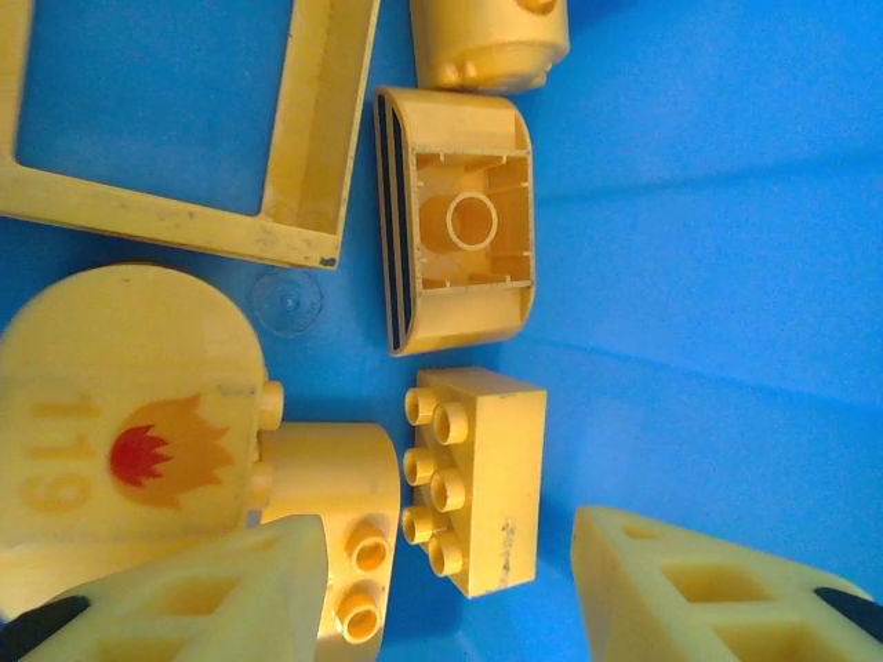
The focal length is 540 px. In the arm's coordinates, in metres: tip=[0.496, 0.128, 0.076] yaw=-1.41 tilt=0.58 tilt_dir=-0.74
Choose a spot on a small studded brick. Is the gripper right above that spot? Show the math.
Small studded brick: at (475, 476)
Going straight down, the gripper lands at: (379, 474)
Error right in the image ≈ 0.018 m
Error up in the image ≈ 0.000 m
Image right, in the arm's axes = (cos(yaw), sin(yaw)) = (cos(-1.41), sin(-1.41)) = (0.160, -0.987)
Image up, in the arm's axes = (-sin(yaw), cos(yaw)) = (0.987, 0.160)
Move = error right × image right + error up × image up = 0.018 × (0.160, -0.987) + 0.000 × (0.987, 0.160) = (0.003, -0.018) m
Goal = tip + move = (0.496, 0.128) + (0.003, -0.018) = (0.499, 0.110) m
Distance to move = √(0.003² + (-0.018)²) = 0.018 m
Lined up (within 0.02 m)? 0.018 < 0.02, so yes
